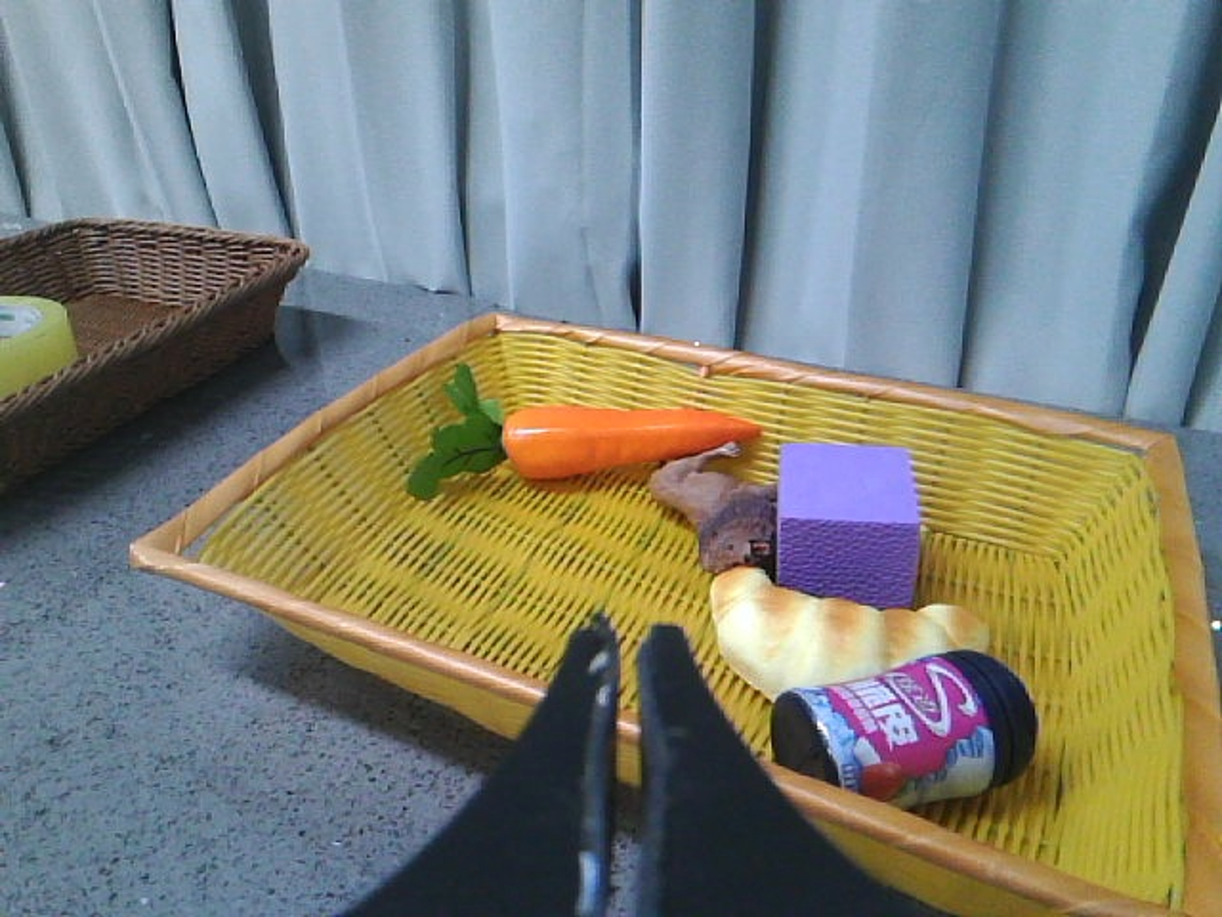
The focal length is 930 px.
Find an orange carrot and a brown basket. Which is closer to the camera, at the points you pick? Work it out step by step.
Orange carrot: pixel (554, 440), depth ≈ 50.7 cm
Brown basket: pixel (193, 281), depth ≈ 73.5 cm
Compare the depths: 50.7 < 73.5
Closer to the camera: orange carrot
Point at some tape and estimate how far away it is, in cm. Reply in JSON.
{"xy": [35, 333], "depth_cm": 56.6}
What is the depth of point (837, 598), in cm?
38.2
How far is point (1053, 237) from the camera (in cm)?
60.4
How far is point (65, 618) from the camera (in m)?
0.438
